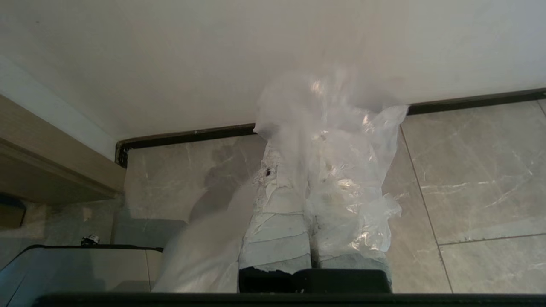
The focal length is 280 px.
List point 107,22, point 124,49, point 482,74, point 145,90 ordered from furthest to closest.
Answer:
point 482,74 → point 145,90 → point 124,49 → point 107,22

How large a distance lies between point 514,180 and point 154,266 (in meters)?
0.872

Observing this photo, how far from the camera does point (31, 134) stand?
0.507m

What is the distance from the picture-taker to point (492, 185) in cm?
70.8

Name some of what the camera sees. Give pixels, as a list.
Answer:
- trash bag (341,170)

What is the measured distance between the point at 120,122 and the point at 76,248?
0.349 meters

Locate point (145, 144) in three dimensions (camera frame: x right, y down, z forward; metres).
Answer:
(-0.383, -0.030, 0.812)

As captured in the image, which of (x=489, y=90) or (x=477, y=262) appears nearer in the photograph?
(x=477, y=262)

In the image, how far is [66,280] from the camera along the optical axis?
444 mm

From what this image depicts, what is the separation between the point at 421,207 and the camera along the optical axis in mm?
700

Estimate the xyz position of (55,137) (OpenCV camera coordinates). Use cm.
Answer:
(-45.0, -3.4, 56.0)

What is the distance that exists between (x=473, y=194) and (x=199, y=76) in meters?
0.733

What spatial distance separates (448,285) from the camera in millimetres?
630

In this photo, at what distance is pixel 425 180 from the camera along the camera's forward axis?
72.5 cm

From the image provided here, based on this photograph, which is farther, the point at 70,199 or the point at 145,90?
the point at 70,199

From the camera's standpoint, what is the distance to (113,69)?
53.2cm

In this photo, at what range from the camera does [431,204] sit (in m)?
0.700

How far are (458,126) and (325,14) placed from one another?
0.558m
